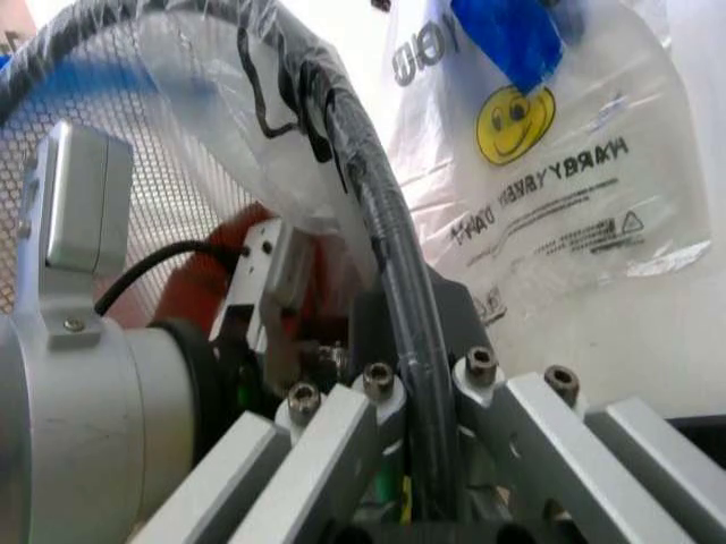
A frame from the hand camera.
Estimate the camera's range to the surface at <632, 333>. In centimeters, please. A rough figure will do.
41
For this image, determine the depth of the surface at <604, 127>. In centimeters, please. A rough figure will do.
37
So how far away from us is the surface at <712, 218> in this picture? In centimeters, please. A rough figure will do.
35
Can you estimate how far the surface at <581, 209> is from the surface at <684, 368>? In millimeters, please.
173
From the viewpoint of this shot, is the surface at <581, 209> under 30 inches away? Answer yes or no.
Yes
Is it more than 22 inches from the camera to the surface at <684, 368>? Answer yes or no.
No
